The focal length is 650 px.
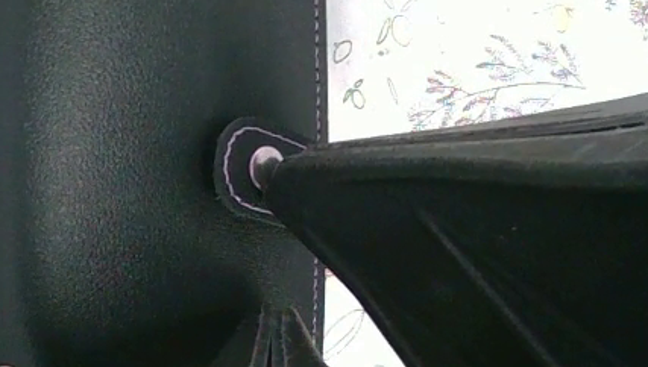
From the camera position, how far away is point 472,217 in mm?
106

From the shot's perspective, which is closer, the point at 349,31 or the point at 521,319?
the point at 521,319

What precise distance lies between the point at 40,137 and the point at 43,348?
0.038 metres

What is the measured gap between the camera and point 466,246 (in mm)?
108

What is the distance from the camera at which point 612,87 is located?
11.20 inches

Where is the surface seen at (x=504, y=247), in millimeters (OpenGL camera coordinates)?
(28, -10, -103)

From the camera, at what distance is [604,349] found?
0.320 ft

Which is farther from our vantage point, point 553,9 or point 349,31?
point 553,9

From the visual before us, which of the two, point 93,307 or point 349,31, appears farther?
point 349,31

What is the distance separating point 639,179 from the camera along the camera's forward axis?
84 mm

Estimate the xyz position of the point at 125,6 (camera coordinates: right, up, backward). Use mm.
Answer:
(-37, 33, -122)

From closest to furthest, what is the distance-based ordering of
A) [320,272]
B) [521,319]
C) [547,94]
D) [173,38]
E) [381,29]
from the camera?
[521,319], [173,38], [320,272], [381,29], [547,94]

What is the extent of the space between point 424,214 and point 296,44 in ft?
0.196

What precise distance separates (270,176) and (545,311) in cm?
5.7

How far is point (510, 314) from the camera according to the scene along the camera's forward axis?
0.342 ft

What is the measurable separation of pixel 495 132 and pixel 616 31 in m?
0.201

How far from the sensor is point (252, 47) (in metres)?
0.143

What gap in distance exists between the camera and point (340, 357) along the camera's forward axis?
0.596 feet

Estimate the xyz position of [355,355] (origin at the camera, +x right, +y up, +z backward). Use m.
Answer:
(0.009, -0.050, -0.186)

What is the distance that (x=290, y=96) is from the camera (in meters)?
0.151

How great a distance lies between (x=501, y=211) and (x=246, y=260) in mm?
62

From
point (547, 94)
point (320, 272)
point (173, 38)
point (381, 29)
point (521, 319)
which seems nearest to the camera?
point (521, 319)

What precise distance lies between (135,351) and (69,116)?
4.7 centimetres
